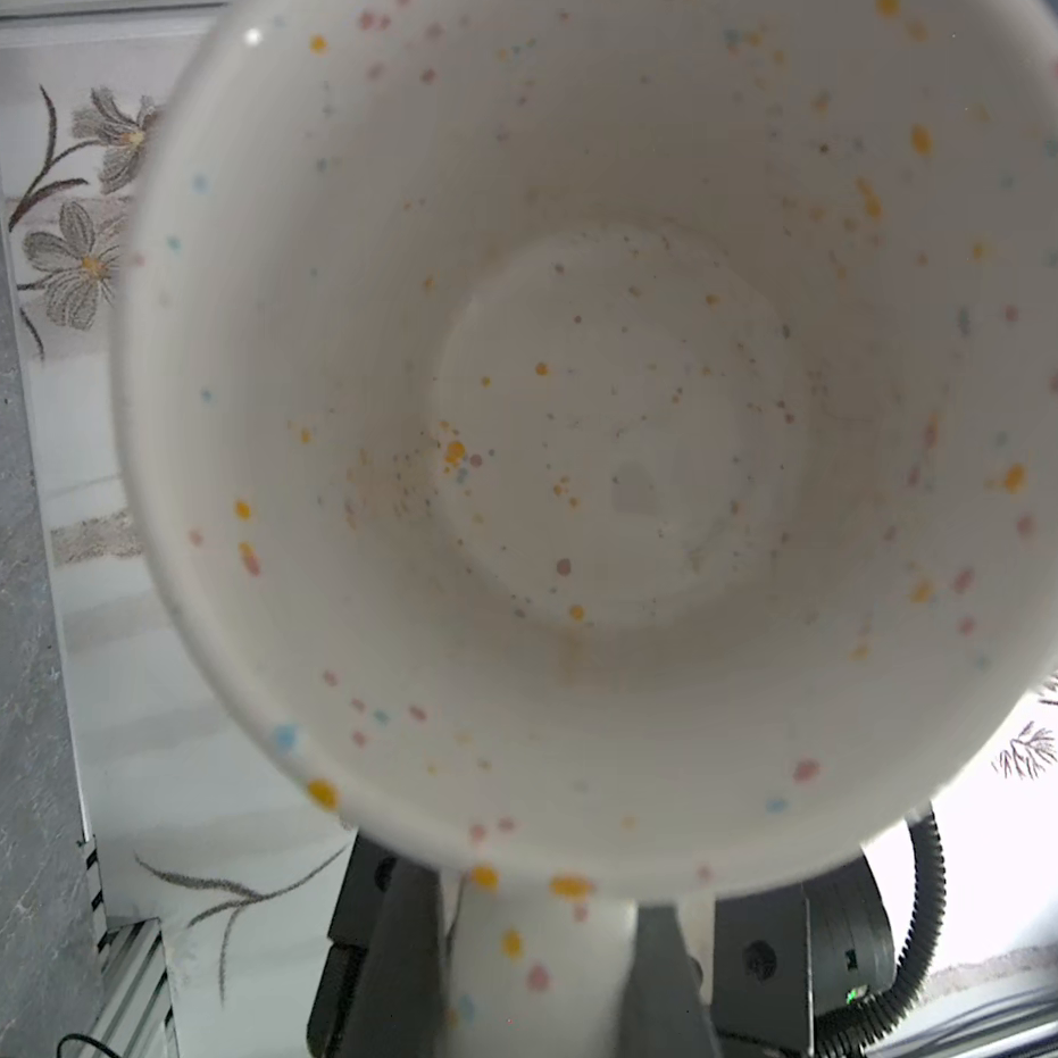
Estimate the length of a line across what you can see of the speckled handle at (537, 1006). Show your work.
Real span ≈ 1.5 cm
Edge pixels: (449, 996), (620, 1016)
Span in the image = √((620 - 449)² + (1016 - 996)²) = 172 px
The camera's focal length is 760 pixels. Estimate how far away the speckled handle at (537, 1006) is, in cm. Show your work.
Depth = focal length × real span / span in the image = 760 × 1.5 / 172 = 6.6 cm
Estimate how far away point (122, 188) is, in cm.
64.2
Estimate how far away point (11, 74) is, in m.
0.621
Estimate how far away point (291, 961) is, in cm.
67.7
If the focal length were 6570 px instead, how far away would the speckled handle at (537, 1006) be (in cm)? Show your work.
Depth = focal length × real span / span in the image = 6570 × 1.5 / 172 = 57.3 cm
